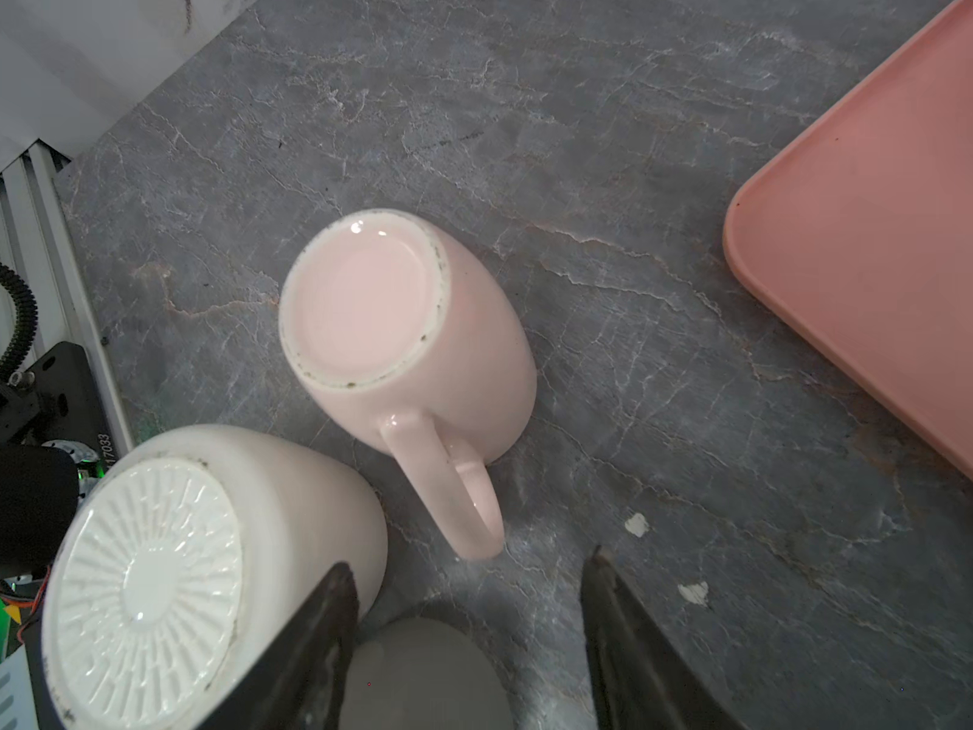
lateral correction for the upturned white mug seen at (x=150, y=581): Left.
the upturned white mug seen at (x=150, y=581) approach depth from the jaw tips: 2 centimeters.
